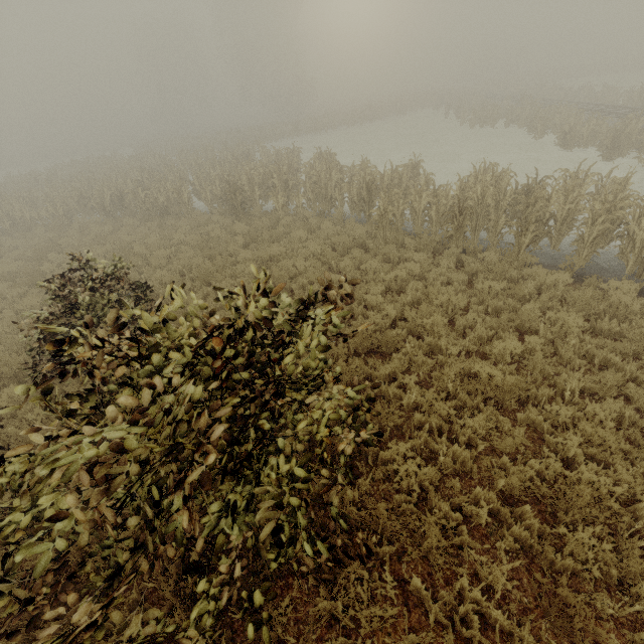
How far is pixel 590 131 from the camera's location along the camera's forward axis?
17.3 metres

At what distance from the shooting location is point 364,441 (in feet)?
12.6

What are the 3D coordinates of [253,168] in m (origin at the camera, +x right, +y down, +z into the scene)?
(-3.82, -8.51, 17.86)

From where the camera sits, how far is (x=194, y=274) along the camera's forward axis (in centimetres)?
1072

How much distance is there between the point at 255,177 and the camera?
17547 mm

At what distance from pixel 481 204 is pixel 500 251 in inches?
67.8

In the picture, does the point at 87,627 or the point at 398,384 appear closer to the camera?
the point at 87,627

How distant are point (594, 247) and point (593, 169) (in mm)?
11374

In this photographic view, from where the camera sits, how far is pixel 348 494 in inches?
125

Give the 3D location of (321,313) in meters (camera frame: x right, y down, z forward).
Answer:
(0.00, -0.08, 3.11)

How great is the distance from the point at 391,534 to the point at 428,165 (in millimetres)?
21608

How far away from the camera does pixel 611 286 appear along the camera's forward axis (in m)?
7.02

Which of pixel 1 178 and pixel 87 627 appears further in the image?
pixel 1 178

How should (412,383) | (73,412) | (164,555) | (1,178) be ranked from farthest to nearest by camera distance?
(1,178)
(412,383)
(164,555)
(73,412)

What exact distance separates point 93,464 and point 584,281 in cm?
1032

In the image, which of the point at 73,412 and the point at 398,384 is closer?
the point at 73,412

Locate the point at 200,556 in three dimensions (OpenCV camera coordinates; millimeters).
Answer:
(-1477, 2862, 3922)

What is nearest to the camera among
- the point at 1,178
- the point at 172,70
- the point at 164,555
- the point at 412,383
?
the point at 164,555

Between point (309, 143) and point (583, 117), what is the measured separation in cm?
2309

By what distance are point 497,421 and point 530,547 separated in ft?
5.97
